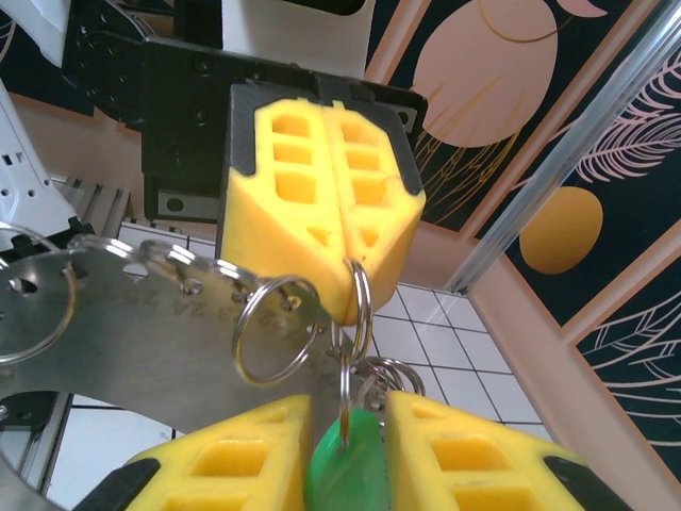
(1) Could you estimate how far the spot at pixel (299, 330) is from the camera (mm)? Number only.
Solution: 92
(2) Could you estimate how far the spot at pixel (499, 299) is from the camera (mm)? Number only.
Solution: 910
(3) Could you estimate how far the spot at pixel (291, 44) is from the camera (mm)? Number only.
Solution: 142
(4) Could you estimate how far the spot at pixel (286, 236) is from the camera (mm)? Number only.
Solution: 90
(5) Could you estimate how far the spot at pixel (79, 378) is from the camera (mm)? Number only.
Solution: 91
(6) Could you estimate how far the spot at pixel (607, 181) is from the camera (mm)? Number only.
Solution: 747
